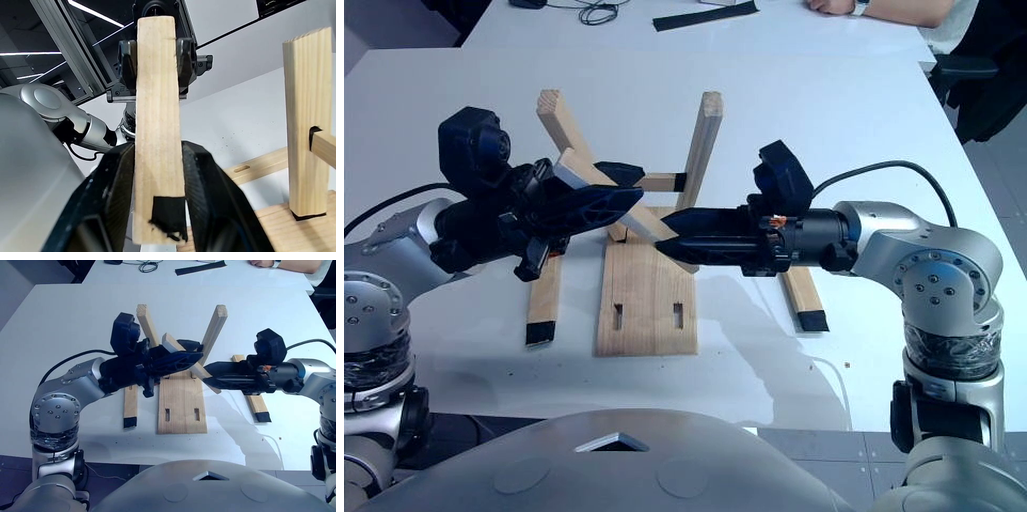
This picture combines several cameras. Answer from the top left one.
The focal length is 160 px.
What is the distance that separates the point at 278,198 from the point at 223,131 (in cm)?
26.1

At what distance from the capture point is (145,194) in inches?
3.40

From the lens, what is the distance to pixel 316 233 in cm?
18.6

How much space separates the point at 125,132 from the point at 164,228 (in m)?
0.270

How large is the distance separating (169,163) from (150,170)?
11mm

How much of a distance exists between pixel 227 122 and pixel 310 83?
0.388m

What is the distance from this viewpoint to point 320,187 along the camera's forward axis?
179 millimetres

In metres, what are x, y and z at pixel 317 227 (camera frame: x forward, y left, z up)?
(0.190, -0.187, -0.112)

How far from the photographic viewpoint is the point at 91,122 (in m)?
0.325

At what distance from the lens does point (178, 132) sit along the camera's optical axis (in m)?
0.097

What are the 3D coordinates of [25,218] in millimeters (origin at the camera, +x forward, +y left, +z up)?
(147, 130, -78)

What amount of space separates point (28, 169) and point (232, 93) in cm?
75.4

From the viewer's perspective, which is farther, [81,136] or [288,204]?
[81,136]

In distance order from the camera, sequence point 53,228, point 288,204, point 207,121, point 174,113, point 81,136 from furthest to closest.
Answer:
point 207,121
point 81,136
point 288,204
point 174,113
point 53,228

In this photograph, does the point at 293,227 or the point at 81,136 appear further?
the point at 81,136

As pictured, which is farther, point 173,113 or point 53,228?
point 173,113

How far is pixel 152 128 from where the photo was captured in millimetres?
99

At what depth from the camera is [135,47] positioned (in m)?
0.117

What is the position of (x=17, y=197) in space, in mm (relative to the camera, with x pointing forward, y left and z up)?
(147, 137, -58)

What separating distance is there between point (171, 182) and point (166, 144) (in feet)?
0.072

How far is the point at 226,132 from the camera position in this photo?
0.487m

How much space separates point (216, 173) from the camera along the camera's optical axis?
65 mm

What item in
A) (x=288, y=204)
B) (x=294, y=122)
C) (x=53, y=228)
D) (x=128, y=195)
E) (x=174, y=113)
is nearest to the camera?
(x=53, y=228)
